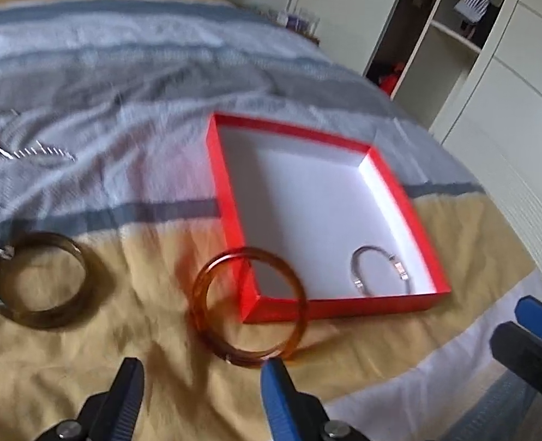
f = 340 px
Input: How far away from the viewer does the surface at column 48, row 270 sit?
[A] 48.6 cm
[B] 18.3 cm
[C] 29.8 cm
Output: [B] 18.3 cm
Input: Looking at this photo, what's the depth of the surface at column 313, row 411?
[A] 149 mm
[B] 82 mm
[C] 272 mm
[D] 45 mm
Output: [B] 82 mm
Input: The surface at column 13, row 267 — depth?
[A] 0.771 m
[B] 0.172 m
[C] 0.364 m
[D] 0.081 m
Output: [B] 0.172 m
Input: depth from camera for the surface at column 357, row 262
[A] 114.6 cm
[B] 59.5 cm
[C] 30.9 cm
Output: [C] 30.9 cm
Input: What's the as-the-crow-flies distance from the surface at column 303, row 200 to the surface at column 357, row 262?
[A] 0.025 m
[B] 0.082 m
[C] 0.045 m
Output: [B] 0.082 m
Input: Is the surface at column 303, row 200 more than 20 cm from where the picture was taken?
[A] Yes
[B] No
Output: [A] Yes
